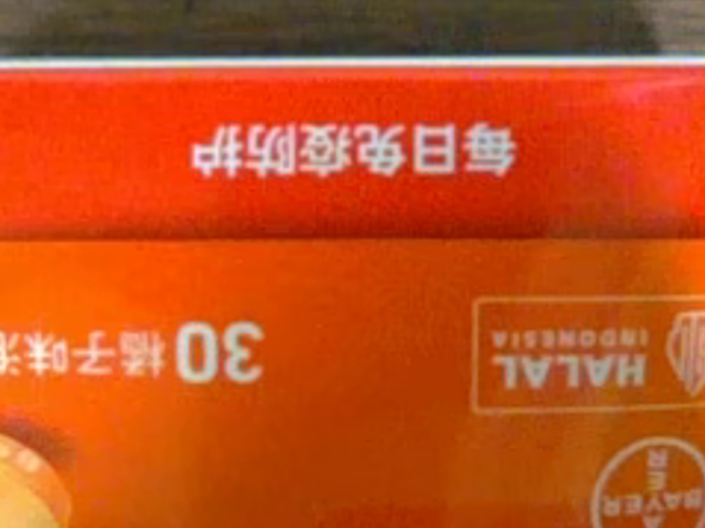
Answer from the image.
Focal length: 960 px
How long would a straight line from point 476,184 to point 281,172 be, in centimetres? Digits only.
1.2
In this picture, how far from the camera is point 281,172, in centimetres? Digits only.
6.1
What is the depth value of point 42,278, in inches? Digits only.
2.4
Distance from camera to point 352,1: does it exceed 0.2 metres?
No
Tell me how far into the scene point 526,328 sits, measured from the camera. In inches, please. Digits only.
2.5
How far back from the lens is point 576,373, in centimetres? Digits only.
6.4
